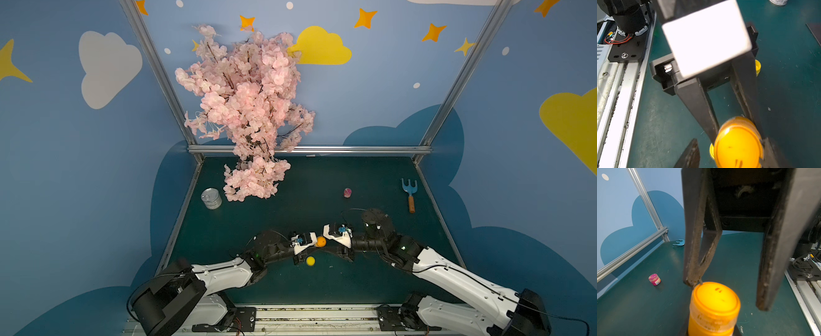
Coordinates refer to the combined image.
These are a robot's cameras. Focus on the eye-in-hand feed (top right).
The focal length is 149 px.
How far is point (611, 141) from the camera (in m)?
0.257
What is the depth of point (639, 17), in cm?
35.6
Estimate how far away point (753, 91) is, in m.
0.137
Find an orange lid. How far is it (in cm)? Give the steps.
Location: (738, 157)
Opposite edges: (715, 164), (761, 137)
Apparent size = √((761 - 715)² + (164 - 137)²) = 53 px
Real size ≈ 3.5 cm
Distance from the camera = focal length · real size / apparent size = 149 · 3.5 / 53 = 9.8 cm
